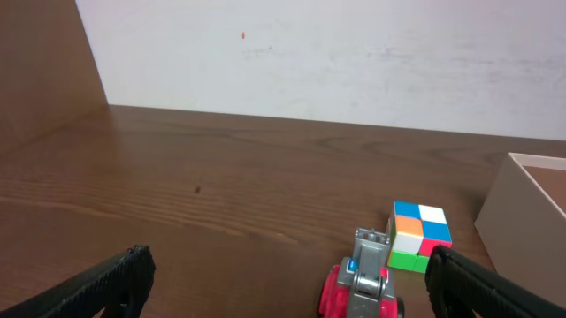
The estimated depth of the surface at column 33, row 217 from the camera is 355 mm.
The distance from the camera to the surface at column 450, row 300 is 80 mm.
The camera is separated from the container seen at column 522, row 216 by 258 mm.
The distance of the colored cube seen at column 421, row 234 from the container seen at column 522, row 216 is about 90 mm.
The camera's distance to the colored cube seen at column 421, row 234 comes out to 267 mm.
The surface at column 140, row 287 is at a depth of 90 mm.
Of the surface at column 223, row 249 and the surface at column 391, row 90, the one nearer the lens is the surface at column 223, row 249.
